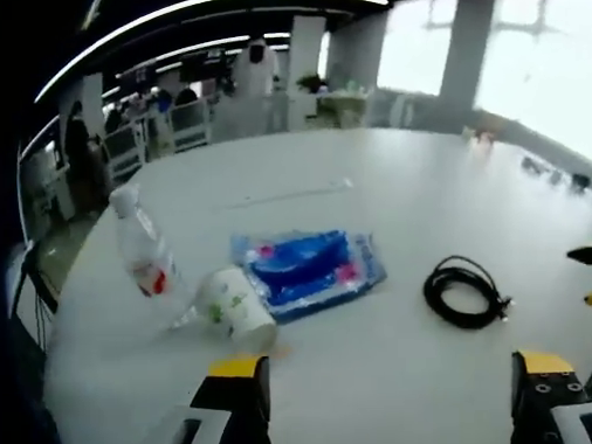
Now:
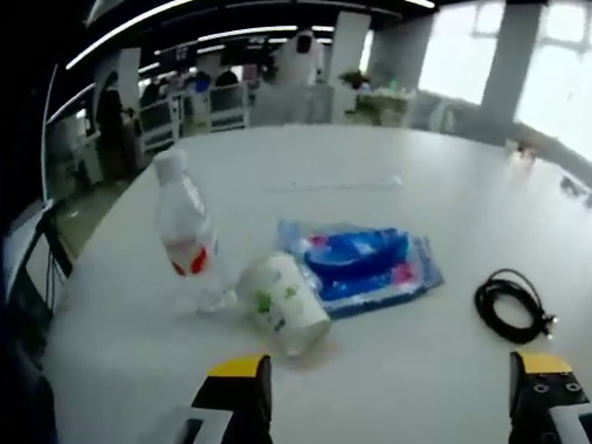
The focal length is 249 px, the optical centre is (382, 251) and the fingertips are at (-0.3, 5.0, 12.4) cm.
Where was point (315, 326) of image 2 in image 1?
[259, 330]
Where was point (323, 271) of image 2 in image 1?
[271, 279]
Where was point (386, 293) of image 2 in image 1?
[330, 293]
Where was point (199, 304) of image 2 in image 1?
[166, 321]
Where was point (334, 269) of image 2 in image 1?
[280, 275]
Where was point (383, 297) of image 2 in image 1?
[327, 297]
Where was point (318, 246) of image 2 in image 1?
[266, 255]
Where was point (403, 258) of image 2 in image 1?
[345, 258]
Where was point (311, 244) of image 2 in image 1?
[259, 254]
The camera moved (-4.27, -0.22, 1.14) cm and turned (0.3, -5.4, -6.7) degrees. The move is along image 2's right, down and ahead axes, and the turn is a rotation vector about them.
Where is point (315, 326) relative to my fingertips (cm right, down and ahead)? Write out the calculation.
Same point in image 1: (259, 330)
Lens distortion: too large to triangulate
Depth by eye ≈ 20.1 cm
Right of the camera ≈ -5.7 cm
Down from the camera ≈ 6.4 cm
From the fingertips = (right, down, depth) − fingertips = (-5.7, 6.4, 20.1) − (-0.3, 5.0, 12.4) = (-5.4, 1.4, 7.7) cm
Is that point where the fingertips would close? no
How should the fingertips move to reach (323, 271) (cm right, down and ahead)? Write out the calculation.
Same point in image 1: (271, 279)
Lens distortion: too large to triangulate
Depth by eye ≈ 26.8 cm
Right of the camera ≈ -6.5 cm
Down from the camera ≈ 2.2 cm
From the fingertips = (right, down, depth) − fingertips = (-6.5, 2.2, 26.8) − (-0.3, 5.0, 12.4) = (-6.2, -2.8, 14.4) cm
Is that point where the fingertips would close? no
